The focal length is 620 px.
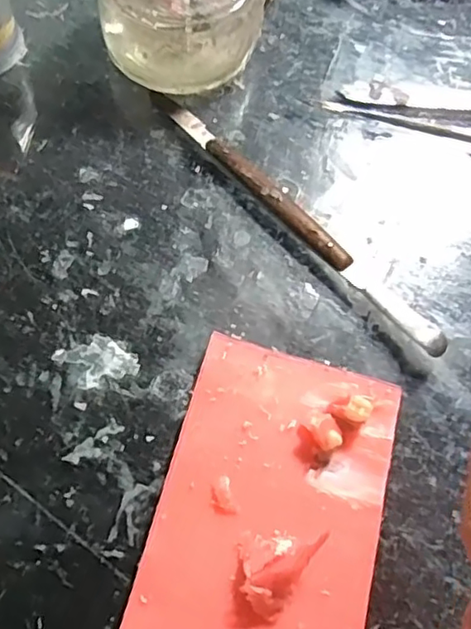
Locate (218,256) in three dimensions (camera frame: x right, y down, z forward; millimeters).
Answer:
(-8, -25, 263)

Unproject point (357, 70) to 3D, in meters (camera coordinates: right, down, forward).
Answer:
(0.061, -0.122, 0.305)

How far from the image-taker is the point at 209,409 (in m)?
0.235

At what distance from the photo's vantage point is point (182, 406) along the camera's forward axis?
23.8 centimetres

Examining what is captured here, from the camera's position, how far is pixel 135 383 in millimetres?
239

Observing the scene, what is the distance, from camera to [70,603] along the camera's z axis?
0.211 m

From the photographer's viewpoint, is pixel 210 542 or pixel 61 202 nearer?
pixel 210 542

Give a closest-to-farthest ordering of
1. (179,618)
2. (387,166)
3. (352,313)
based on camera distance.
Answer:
(179,618) < (352,313) < (387,166)

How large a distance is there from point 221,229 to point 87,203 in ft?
0.200

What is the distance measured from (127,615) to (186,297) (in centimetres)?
11.6

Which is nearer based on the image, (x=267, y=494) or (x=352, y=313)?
(x=267, y=494)

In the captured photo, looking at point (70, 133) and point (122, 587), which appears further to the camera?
point (70, 133)

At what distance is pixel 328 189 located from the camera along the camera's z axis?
0.280 meters

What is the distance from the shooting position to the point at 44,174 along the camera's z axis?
0.897 feet

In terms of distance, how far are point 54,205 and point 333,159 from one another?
0.427ft

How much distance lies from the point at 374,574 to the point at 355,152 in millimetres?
178

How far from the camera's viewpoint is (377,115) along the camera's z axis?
294 mm

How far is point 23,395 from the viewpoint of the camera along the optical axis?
23.6 centimetres

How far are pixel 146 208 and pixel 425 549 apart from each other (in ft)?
0.565

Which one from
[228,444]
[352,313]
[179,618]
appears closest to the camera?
[179,618]

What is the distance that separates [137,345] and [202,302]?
0.104 ft

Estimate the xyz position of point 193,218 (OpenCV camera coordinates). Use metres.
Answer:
(-0.019, -0.043, 0.269)

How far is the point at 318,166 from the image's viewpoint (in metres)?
0.284
